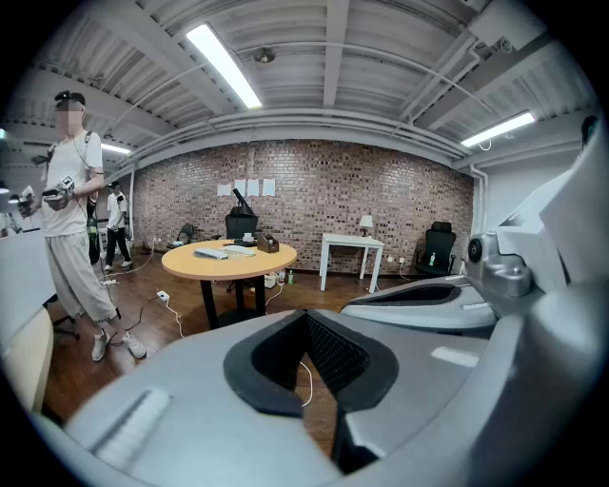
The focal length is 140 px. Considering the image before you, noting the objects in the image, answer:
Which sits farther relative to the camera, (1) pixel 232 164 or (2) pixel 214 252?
(1) pixel 232 164

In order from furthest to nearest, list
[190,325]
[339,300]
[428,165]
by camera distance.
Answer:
1. [428,165]
2. [339,300]
3. [190,325]

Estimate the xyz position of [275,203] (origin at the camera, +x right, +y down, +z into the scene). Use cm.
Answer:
(-46.6, -64.8, 238.4)

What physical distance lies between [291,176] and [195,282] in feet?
7.511

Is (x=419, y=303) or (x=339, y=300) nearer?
(x=419, y=303)

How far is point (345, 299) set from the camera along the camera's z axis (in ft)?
5.844

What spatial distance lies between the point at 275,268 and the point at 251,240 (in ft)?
2.366

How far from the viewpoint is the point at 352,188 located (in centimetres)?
225.0

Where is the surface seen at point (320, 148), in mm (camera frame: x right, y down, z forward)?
(295, -1562, 2178)

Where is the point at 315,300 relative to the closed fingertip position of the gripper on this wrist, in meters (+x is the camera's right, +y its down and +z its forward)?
(0.154, 0.709, 1.647)

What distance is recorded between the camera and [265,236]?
3.627ft

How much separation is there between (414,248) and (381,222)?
35.21 inches

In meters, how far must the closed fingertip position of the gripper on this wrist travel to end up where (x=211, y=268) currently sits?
0.718

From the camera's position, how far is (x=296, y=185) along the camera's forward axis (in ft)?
7.577

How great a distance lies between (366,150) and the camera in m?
2.118

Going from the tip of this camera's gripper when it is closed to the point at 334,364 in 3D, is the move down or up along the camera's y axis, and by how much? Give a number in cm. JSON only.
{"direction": "down", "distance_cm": 2.0}

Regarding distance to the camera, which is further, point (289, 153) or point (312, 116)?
point (289, 153)

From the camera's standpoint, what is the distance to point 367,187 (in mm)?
2227

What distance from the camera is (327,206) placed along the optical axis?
2.330 metres

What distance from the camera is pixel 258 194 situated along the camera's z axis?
2.379 m

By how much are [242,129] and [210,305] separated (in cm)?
291.1

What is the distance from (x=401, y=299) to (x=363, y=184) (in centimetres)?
253.8

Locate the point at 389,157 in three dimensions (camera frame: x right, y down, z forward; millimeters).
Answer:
(1536, -1479, 2099)

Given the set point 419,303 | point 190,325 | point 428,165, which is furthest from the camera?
point 428,165

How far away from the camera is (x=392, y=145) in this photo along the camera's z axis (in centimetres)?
202.3

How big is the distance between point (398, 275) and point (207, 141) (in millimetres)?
4606

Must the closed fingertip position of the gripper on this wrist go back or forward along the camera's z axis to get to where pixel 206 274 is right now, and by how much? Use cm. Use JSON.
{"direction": "forward", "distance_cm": 47.1}
